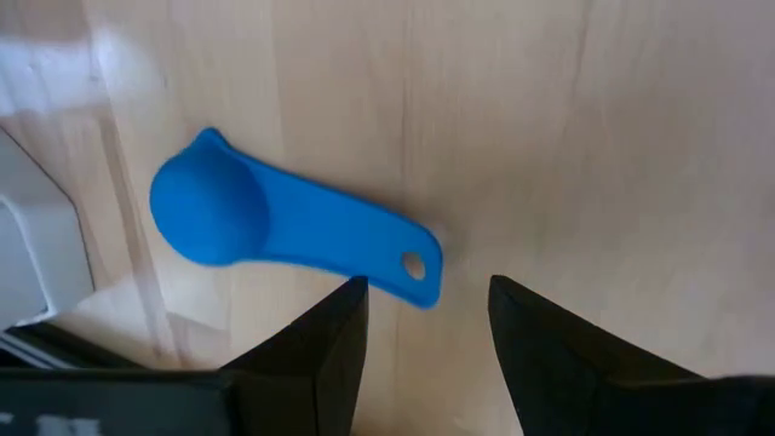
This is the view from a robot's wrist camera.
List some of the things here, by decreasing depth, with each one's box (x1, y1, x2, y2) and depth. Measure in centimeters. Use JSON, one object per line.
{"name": "white plastic container", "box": [0, 130, 93, 331], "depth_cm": 21.5}
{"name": "blue plastic scoop", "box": [150, 128, 443, 309], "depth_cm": 14.3}

